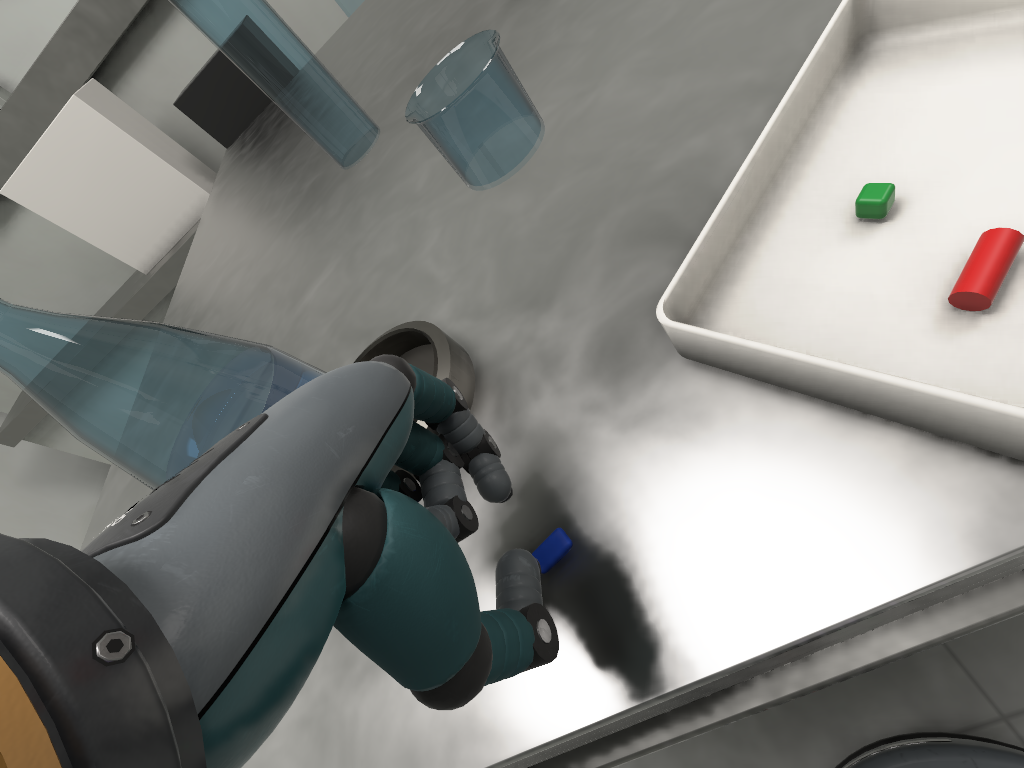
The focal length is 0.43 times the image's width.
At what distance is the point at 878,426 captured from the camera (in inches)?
5.83

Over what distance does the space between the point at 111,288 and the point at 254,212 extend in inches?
54.96

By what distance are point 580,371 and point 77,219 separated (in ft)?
5.43

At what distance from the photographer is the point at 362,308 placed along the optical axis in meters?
0.38

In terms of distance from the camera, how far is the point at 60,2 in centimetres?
138.2

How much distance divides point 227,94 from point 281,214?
0.83 m

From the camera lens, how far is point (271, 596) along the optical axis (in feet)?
0.23

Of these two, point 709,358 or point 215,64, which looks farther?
point 215,64

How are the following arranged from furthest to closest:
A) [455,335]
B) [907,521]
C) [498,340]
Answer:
[455,335] → [498,340] → [907,521]

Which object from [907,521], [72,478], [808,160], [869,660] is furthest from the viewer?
[72,478]

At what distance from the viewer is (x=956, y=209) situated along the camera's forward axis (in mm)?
162

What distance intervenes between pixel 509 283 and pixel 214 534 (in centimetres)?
23.6

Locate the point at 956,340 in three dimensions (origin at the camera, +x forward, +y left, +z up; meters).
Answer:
(0.144, -0.138, 0.014)

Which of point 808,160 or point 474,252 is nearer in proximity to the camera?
point 808,160

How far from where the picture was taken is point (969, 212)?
0.16m

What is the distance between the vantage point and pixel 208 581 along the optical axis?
0.07 metres

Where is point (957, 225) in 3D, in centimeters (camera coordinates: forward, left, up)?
(15.9, -15.3, 5.4)

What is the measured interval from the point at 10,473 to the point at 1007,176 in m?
2.79

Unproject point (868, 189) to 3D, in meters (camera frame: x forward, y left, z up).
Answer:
(0.171, -0.131, 0.072)

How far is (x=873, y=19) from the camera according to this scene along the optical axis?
20.7cm

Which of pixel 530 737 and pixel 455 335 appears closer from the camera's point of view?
pixel 530 737

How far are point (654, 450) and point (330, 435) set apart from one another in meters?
0.13

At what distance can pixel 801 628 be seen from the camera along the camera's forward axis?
136 mm
